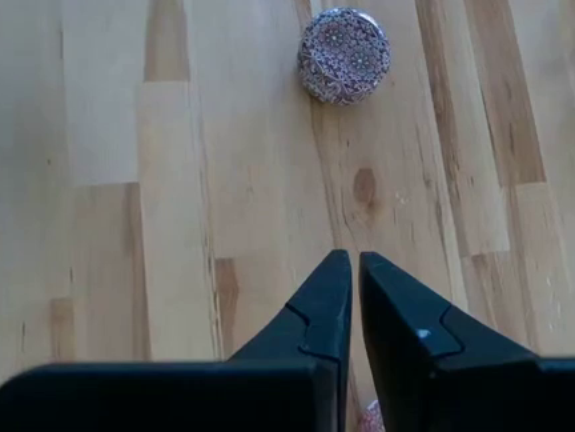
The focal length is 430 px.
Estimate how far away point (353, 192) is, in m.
0.317
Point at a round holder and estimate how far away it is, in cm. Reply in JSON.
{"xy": [345, 51], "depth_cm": 29.0}
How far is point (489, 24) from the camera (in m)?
0.363
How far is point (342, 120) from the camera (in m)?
0.324
